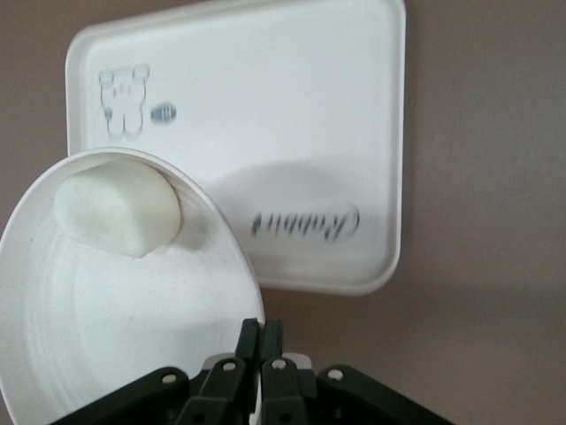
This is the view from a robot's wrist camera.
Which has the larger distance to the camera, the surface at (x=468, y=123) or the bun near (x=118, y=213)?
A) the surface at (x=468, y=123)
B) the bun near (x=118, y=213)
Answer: A)
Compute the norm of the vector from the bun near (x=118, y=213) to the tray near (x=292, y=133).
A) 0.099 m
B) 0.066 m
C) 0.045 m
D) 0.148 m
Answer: D)
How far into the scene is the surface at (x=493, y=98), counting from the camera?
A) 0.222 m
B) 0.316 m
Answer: A)
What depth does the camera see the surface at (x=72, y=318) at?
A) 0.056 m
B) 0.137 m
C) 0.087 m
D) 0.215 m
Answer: D)
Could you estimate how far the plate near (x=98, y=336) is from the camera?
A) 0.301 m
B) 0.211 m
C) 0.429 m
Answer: B)
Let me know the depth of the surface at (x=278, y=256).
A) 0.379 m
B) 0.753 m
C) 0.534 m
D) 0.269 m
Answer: D)
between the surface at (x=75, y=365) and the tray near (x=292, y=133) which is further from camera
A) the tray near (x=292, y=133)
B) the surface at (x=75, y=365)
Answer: A)
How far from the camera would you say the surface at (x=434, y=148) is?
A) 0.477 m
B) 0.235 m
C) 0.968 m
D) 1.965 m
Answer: B)
